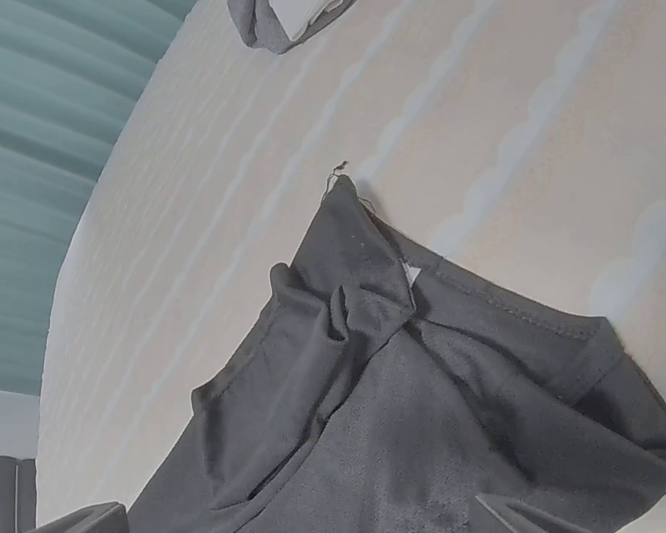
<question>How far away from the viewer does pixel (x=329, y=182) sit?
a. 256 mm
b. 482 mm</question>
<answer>a</answer>
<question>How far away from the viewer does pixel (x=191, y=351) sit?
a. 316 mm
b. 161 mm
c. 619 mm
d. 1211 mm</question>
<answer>a</answer>
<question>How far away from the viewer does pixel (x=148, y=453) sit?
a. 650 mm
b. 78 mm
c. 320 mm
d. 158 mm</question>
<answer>c</answer>
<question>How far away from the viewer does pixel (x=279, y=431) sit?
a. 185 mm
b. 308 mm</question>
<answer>a</answer>
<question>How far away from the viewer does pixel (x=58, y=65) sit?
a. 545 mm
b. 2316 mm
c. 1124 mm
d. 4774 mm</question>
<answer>c</answer>
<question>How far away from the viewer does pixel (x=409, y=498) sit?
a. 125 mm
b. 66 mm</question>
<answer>a</answer>
